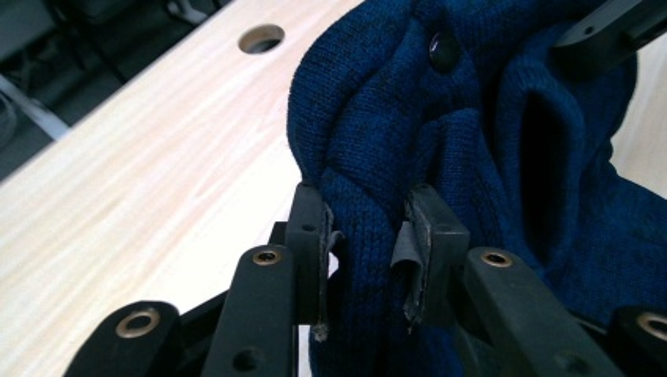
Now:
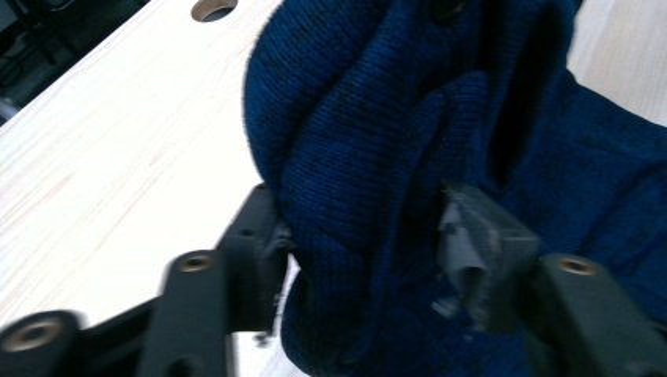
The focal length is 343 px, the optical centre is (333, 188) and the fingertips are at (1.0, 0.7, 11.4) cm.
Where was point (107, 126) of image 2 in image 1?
[155, 152]
